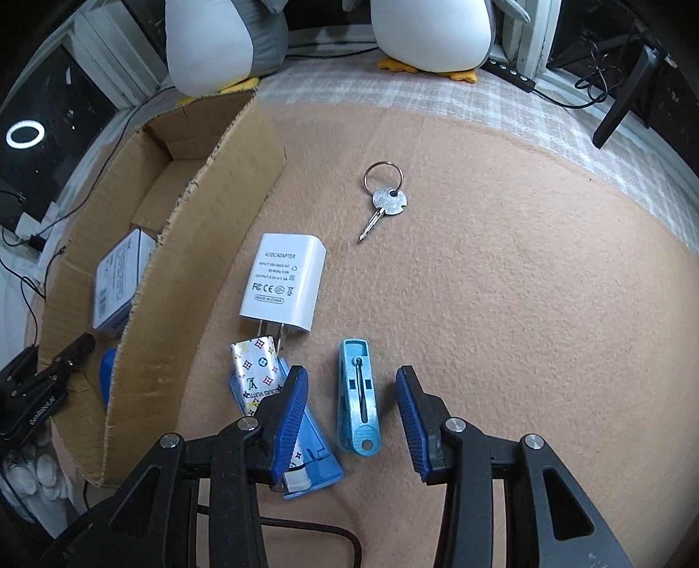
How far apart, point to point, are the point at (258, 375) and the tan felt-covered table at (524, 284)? About 15.0 cm.
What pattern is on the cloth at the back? Pale checks
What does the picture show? A gripper is poised over a tan surface holding a key, a white adapter, a blue clip and other small items, with an open box on the left and plush toys behind.
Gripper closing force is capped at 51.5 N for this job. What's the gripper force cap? The closing force is capped at 51.5 N.
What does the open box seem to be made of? It seems to be made of brown cardboard.
